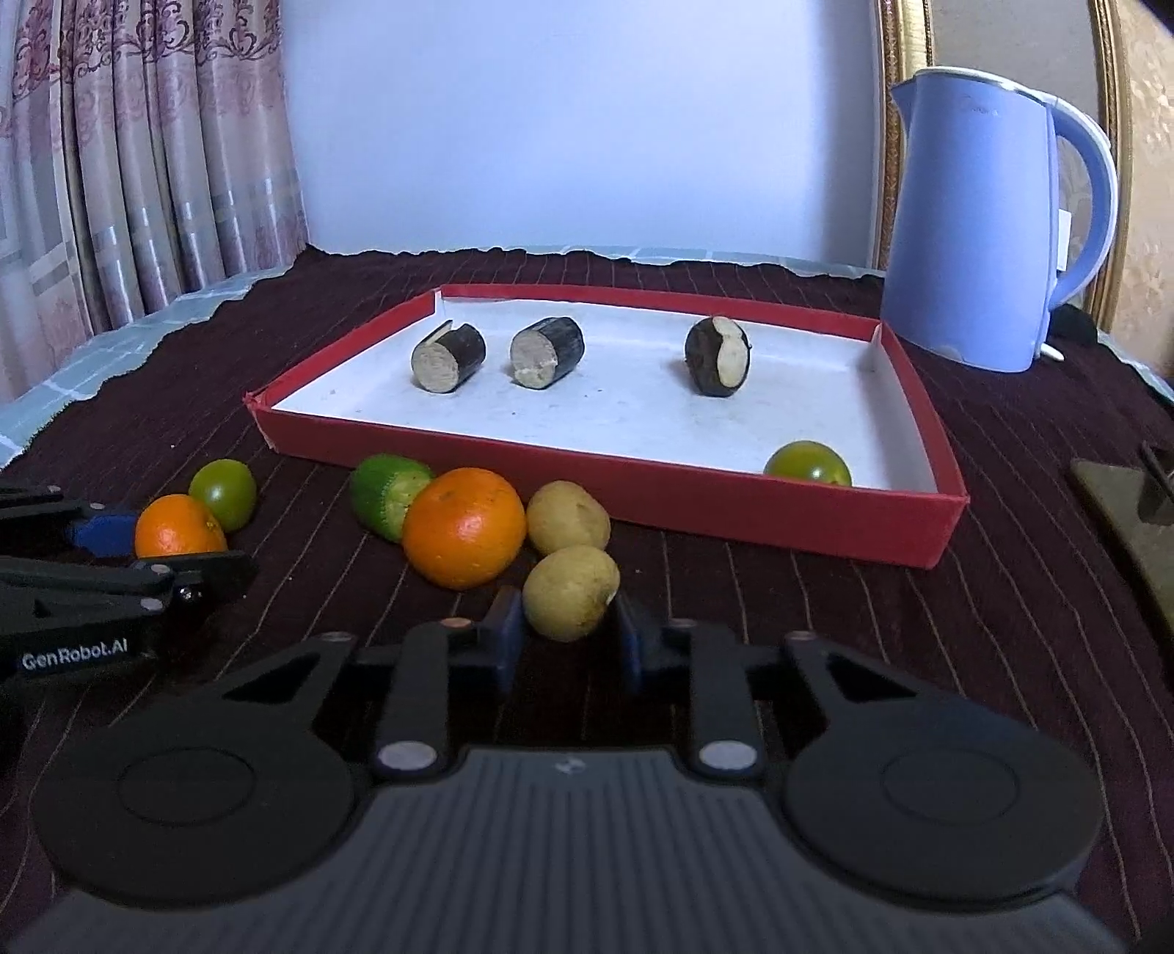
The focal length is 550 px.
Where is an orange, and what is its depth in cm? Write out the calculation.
Position in the image: (467, 521)
Edge pixels: (419, 573), (509, 484)
Size in the image = √((509 − 419)² + (573 − 484)²) = 127 px
True size ≈ 4.3 cm
Distance from the camera = focal length × true size ÷ size in the image = 550 × 4.3 ÷ 127 = 18.6 cm
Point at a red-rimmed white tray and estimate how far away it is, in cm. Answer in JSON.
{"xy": [711, 442], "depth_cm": 24.8}
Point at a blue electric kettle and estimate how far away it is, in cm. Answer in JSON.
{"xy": [972, 286], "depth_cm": 30.6}
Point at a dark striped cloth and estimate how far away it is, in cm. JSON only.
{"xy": [1025, 621], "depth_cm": 14.0}
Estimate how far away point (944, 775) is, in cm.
4.4
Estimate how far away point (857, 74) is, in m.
0.567
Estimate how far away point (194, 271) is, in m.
0.878
